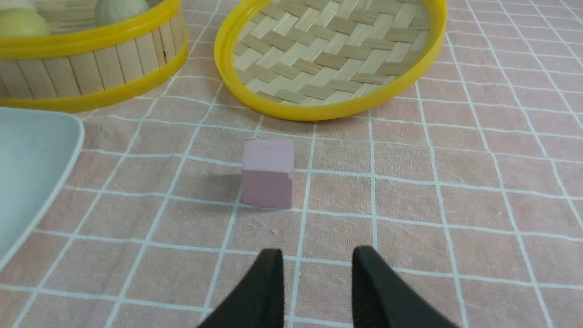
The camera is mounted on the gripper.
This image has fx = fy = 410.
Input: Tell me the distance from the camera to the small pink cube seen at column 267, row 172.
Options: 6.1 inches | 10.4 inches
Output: 10.4 inches
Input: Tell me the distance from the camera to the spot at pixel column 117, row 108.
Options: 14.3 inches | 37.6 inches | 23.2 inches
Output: 14.3 inches
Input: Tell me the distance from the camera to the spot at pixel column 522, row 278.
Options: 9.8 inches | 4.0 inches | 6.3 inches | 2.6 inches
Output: 9.8 inches
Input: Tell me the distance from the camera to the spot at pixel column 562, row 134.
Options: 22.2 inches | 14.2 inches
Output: 14.2 inches
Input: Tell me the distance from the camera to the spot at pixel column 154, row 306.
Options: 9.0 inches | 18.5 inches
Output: 9.0 inches
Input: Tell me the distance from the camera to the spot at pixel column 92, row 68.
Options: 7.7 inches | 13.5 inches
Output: 13.5 inches
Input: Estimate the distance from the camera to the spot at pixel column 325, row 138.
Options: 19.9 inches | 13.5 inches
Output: 13.5 inches
